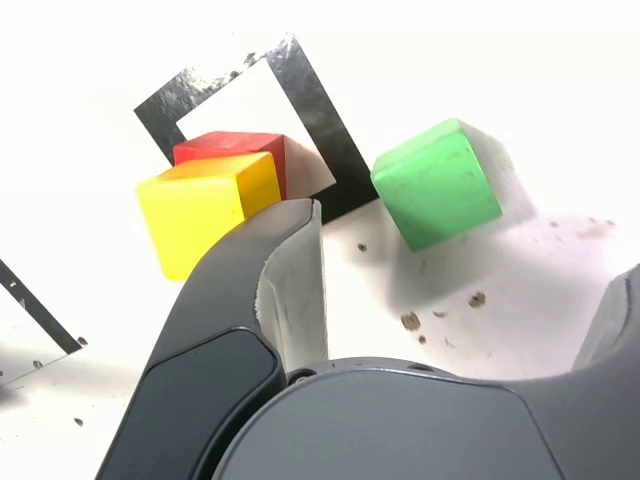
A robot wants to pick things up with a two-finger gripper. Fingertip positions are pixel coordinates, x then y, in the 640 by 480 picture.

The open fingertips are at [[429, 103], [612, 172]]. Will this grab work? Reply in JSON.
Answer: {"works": false, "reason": "slips"}

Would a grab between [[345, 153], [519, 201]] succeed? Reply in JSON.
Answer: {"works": true}

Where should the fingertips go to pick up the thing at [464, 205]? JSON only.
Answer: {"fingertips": [[372, 205], [498, 143]]}

